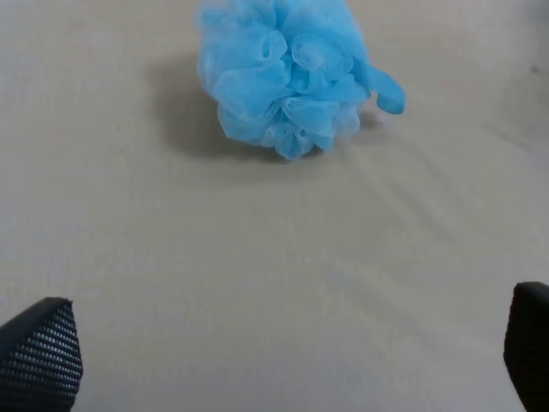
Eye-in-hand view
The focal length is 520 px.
What distance is point (x=113, y=72) from the camera at? I need it in cm. Tell me briefly.
The picture puts point (x=113, y=72) at a depth of 49.8cm.
Determine whether point (x=294, y=64) is positioned at a distance of less than 70cm from the camera.
yes
Is point (x=279, y=112) nearer than 17cm to the camera or not?
no
Tell me if point (x=361, y=295) is nearer to the camera than 26cm.
no
Measure how far point (x=248, y=105) and point (x=294, y=64) are from each other. I need it in cm. Tell me briefly.
From point (x=248, y=105) to point (x=294, y=64) it is 4.4cm.
Does point (x=248, y=105) fall at a range of less than 24cm from the camera?
no
From where this photo was taken, how far away is point (x=358, y=273)? I need it in cm. Tell me briefly.
Point (x=358, y=273) lies at roughly 38.8cm from the camera.
